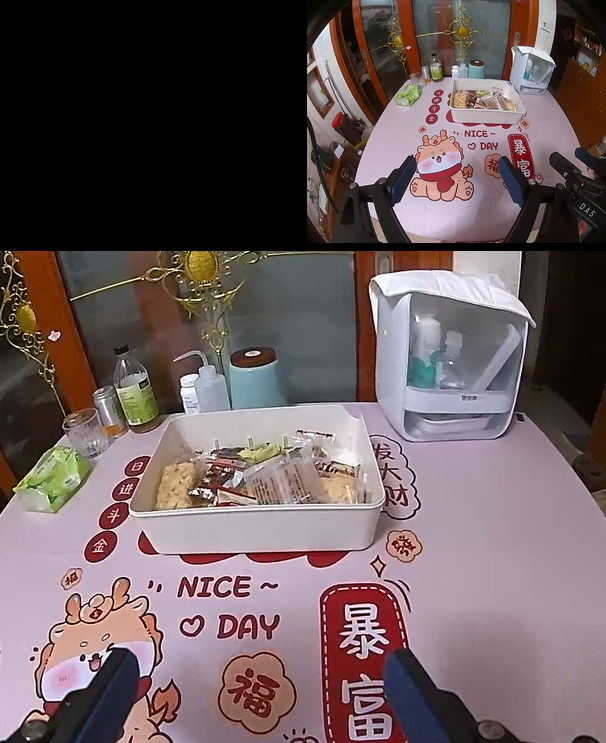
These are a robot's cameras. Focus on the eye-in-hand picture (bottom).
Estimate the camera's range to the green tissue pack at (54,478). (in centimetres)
It's about 59.4 cm away.
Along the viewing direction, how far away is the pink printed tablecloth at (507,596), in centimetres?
The camera is 41.9 cm from the pink printed tablecloth at (507,596).
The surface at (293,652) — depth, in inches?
I'd estimate 14.9 in.
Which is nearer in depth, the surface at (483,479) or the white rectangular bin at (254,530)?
The nearer one is the white rectangular bin at (254,530).
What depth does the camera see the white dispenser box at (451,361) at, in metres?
Looks like 0.585 m.
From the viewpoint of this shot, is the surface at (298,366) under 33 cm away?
No
